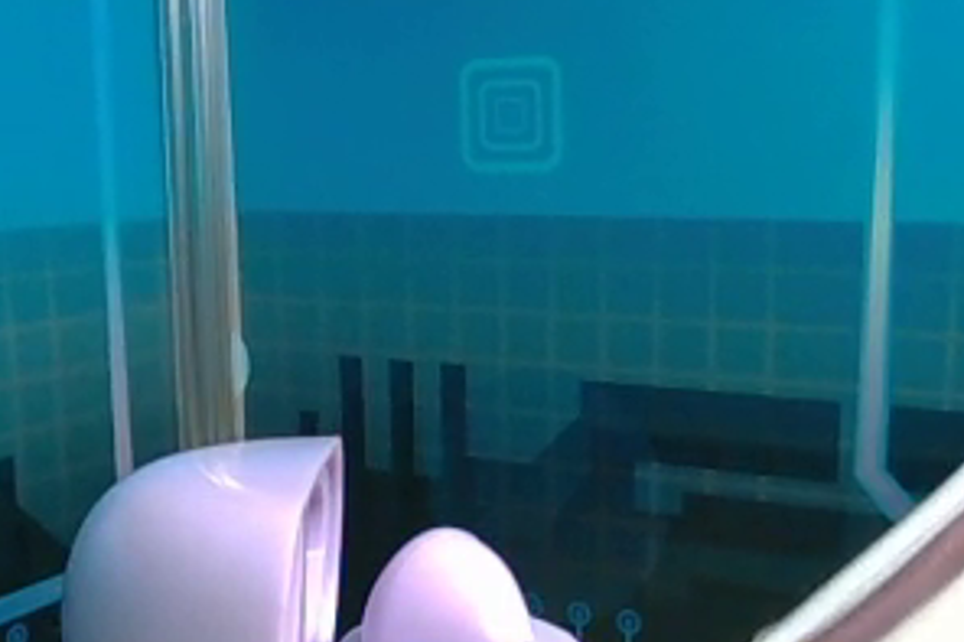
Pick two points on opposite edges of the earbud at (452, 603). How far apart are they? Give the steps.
True size ≈ 1.1 cm
Edge pixels: (371, 593), (526, 613)
Size in pixels = sqrt((526 - 371)^2 + (613 - 593)^2) = 156 px
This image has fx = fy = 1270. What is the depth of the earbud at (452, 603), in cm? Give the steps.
Depth = focal length * true size / size in pixels = 1270 * 1.1 / 156 = 9.0 cm
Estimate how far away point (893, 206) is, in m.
0.74
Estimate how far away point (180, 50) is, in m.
0.94
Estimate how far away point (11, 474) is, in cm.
85.3
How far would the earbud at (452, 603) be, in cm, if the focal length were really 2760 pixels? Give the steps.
Depth = focal length * true size / size in pixels = 2760 * 1.1 / 156 = 19.5 cm
